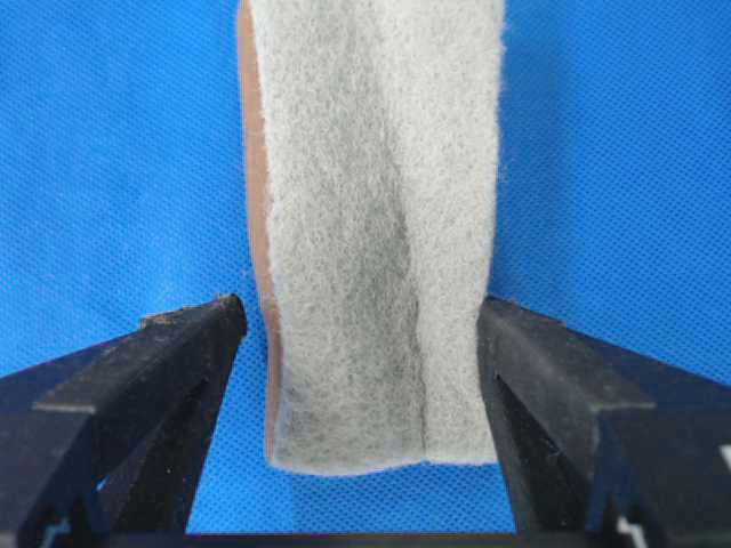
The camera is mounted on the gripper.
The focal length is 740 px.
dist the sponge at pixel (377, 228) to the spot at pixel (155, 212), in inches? approximately 2.3 in
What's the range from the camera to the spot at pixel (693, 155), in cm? approximately 18.7 cm
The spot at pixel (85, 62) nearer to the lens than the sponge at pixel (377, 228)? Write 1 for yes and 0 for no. 0
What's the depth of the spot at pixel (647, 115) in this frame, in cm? approximately 18.7 cm
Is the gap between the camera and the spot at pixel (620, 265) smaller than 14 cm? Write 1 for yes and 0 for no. 0
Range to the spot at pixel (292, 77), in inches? approximately 6.0 in
